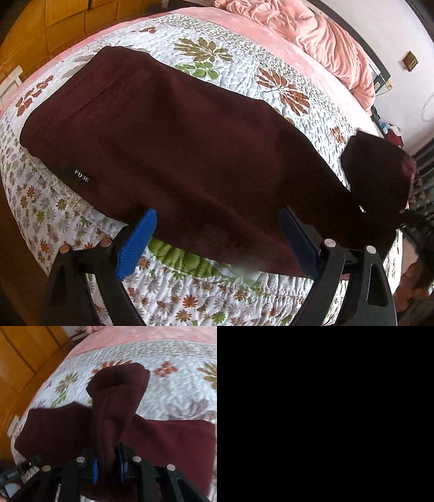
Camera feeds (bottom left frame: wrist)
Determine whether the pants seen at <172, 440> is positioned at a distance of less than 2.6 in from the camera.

No.

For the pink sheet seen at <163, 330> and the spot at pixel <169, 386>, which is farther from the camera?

The pink sheet seen at <163, 330>.

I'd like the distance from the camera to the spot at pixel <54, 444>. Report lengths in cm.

26.4 cm.

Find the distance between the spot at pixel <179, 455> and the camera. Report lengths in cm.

13.2 cm.

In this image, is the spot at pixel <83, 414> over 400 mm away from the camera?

No.

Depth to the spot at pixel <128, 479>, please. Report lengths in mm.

65 mm.

